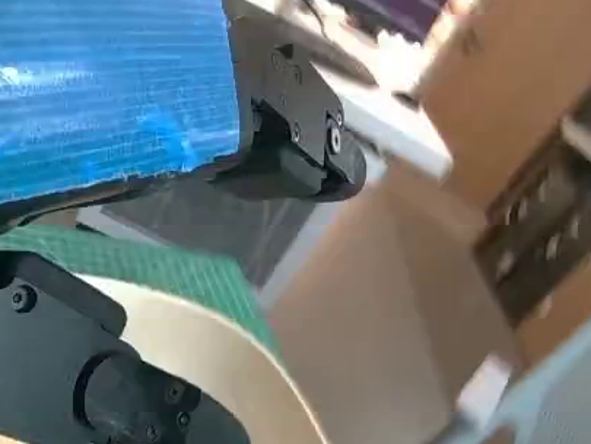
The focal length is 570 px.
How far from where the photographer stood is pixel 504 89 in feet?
10.583

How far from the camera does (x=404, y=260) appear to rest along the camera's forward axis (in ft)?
8.539

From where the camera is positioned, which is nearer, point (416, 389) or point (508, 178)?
point (416, 389)

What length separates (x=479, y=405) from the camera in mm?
735

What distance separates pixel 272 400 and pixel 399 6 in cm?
109.0

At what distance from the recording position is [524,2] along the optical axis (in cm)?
313.2

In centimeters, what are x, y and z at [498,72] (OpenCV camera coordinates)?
(107.7, -79.2, 322.8)

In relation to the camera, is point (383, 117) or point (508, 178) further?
point (508, 178)

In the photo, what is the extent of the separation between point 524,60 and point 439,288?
4.583ft

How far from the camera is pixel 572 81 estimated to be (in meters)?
3.060

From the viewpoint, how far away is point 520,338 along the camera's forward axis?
230.2 cm

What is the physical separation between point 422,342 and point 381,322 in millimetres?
171

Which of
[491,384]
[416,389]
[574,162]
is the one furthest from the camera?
[574,162]

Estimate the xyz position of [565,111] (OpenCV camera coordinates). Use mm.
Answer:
(1375, -557, 3096)

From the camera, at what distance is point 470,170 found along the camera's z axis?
3.354 m

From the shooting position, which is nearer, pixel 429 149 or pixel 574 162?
pixel 429 149

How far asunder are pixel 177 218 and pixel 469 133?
2.379 metres

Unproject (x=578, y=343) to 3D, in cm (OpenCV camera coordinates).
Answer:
(39.5, 17.1, 81.7)

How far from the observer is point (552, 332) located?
215.8 centimetres

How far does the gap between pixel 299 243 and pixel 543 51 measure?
2.297 metres

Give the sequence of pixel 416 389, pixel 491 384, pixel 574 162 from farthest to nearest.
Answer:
1. pixel 574 162
2. pixel 416 389
3. pixel 491 384

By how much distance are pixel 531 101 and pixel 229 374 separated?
3192 mm

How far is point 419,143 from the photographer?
3.951 ft
